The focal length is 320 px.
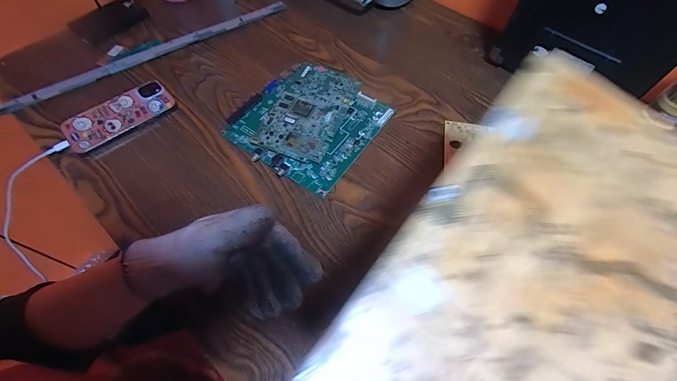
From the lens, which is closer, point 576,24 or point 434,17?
point 576,24

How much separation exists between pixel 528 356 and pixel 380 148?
310 mm

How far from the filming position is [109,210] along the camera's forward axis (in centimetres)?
40.7

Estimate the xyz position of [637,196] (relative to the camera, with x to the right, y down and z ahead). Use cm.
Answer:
(21.1, 0.4, 22.3)

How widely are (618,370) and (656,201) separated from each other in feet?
0.399

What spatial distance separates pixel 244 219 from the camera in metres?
0.247

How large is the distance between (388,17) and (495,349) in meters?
0.591

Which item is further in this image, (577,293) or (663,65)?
(663,65)

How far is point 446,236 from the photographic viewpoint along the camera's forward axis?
20.4cm

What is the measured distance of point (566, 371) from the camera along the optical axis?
185mm

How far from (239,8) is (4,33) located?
2.082 feet

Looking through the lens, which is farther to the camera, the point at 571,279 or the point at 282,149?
the point at 282,149

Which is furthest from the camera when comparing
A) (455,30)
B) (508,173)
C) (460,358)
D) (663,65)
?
(455,30)

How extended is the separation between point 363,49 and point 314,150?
0.300 meters

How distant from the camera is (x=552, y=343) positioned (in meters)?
0.188

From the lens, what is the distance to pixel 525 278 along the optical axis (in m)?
0.199

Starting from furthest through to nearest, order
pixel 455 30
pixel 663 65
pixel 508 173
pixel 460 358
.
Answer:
pixel 455 30 → pixel 663 65 → pixel 508 173 → pixel 460 358

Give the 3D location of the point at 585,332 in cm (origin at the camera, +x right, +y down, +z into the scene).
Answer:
(15.0, 8.6, 19.2)

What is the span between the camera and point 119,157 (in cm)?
45.7

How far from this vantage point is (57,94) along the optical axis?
516 millimetres

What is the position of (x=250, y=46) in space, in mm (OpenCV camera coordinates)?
(-173, -283, 623)

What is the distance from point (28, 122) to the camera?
0.506 metres

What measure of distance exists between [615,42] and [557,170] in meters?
0.325
